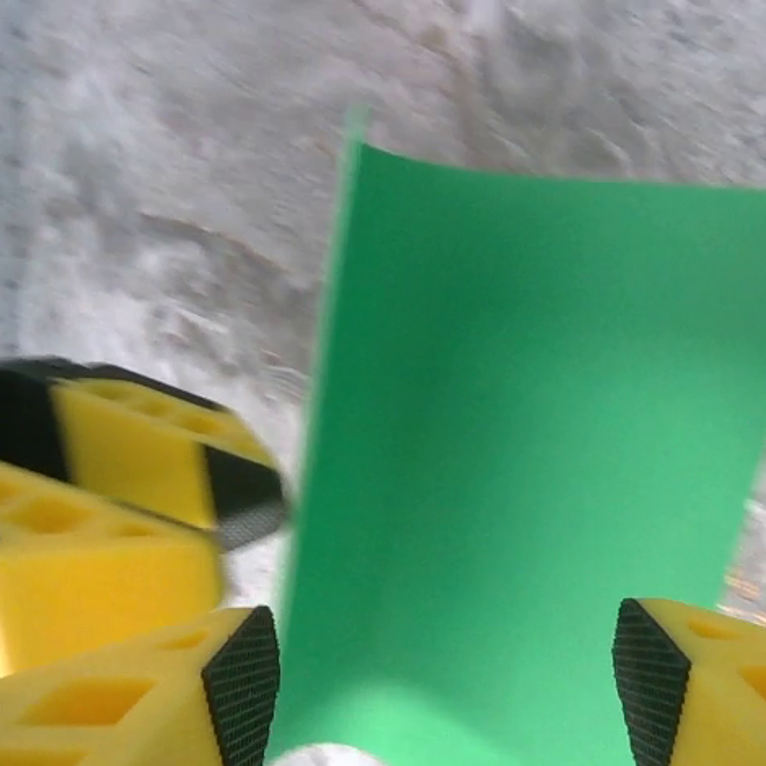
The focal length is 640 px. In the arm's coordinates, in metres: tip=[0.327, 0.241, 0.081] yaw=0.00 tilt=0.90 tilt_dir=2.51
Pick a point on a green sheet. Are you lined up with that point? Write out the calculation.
Green sheet: at (551, 374)
Going straight down, the gripper lands at: (664, 554)
Gap right in the image ~ -0.028 m
Gap up in the image ~ 0.042 m
Image right, in the arm's axes = (cos(yaw), sin(yaw)) = (cos(0.00), sin(0.00)) = (1.000, 0.000)
Image up, in the arm's axes = (-sin(yaw), cos(yaw)) = (0.000, 1.000)
Move = gap right * image right + gap up * image up = -0.028 * (1.000, 0.000) + 0.042 * (0.000, 1.000) = (-0.028, 0.042) m
New position = tip + move = (0.327, 0.241) + (-0.028, 0.042) = (0.299, 0.283) m
Distance to move = sqrt((-0.028)**2 + 0.042**2) = 0.050 m
Lined up (within 0.02 m)? 0.050 >= 0.02, so no
